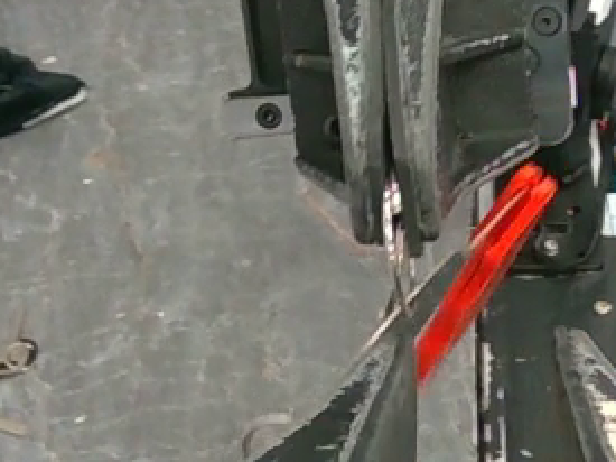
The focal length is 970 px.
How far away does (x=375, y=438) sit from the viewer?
10.2 cm

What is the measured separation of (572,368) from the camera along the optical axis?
12.1 centimetres

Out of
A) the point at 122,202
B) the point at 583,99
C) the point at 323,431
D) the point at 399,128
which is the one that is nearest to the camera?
the point at 323,431

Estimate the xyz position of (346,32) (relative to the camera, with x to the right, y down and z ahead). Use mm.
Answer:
(6, -31, 153)

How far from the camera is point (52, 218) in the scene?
0.686 metres

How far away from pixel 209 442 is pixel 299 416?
51 millimetres

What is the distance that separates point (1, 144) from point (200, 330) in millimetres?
231

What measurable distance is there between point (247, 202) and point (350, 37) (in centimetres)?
52.8

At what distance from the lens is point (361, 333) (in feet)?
1.959

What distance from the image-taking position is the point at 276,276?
63.3 cm

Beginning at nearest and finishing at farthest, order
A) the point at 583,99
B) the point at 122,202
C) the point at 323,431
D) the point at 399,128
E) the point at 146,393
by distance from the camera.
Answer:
the point at 323,431
the point at 399,128
the point at 583,99
the point at 146,393
the point at 122,202

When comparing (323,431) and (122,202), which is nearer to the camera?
(323,431)

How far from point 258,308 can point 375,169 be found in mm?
481

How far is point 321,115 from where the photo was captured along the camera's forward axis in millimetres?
208

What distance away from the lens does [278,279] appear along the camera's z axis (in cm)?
63.1

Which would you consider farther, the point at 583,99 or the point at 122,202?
the point at 122,202

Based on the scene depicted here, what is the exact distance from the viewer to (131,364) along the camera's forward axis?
0.601 m

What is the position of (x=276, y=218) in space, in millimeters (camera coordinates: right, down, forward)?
(-18, -8, 667)

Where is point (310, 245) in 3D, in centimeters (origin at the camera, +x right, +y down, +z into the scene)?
(0.4, 1.0, 64.8)

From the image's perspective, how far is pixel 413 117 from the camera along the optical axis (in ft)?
0.467

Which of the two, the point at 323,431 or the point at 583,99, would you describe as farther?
the point at 583,99

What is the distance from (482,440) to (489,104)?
37.4 cm

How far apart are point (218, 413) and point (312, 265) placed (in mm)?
117
